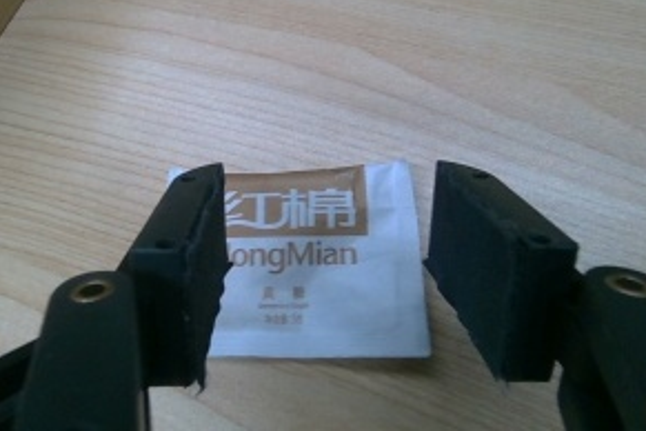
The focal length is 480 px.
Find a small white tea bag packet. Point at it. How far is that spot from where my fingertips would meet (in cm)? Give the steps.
Where the fingertips would meet: pixel (326, 192), depth ≈ 11.2 cm
Small white tea bag packet: pixel (323, 296), depth ≈ 12.4 cm
Ahead = object depth − fingertip depth = 12.4 − 11.2 = 1.2 cm
Right of the fingertips ≈ 0.0 cm
Down from the fingertips ≈ 2.7 cm
Distance = √(ahead² + right² + down²) = √(1.2² + 0.0² + 2.7²) = 3.0 cm
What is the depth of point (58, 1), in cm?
18.7
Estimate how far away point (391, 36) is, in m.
0.155
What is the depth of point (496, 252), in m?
0.074
